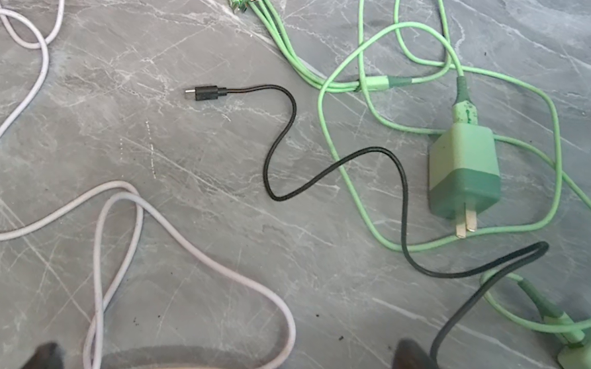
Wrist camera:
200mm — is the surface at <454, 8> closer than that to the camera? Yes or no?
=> No
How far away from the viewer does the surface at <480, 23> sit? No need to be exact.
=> ~382mm
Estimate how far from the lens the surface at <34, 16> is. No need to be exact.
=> ~307mm
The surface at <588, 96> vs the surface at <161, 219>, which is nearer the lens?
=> The surface at <161, 219>
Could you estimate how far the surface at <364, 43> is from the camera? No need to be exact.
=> ~301mm
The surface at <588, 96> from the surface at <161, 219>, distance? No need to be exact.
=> ~333mm
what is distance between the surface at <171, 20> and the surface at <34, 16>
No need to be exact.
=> ~106mm
